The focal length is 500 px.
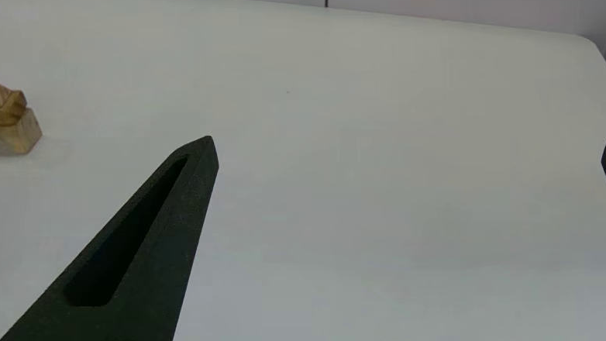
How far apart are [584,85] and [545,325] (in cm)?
34.5

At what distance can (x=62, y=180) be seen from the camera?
40.4cm

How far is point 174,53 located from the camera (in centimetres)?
57.1

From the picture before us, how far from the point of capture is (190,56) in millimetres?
568

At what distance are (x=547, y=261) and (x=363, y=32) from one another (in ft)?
1.260

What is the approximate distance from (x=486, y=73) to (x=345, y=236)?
0.304 m

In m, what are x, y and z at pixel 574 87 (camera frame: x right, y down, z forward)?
(0.301, -0.093, 0.522)

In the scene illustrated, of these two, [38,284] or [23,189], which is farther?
[23,189]

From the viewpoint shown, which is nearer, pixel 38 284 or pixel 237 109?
pixel 38 284

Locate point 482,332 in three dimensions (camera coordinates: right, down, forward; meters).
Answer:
(0.108, 0.098, 0.289)

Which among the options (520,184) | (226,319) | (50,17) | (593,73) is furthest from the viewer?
(50,17)

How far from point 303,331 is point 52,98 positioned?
1.146 ft

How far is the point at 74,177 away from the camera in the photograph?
408mm

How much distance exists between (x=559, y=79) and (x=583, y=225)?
244 mm

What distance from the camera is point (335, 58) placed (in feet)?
1.854

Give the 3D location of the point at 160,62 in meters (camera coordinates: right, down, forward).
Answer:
(-0.149, -0.115, 0.555)

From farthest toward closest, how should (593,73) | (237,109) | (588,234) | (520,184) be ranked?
(593,73), (237,109), (520,184), (588,234)

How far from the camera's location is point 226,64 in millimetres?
553

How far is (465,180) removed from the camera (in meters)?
0.400

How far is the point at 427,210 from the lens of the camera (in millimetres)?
372

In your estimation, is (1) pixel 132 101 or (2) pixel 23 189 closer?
(2) pixel 23 189

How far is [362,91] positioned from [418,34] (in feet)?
0.536

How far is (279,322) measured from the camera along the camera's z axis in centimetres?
29.9
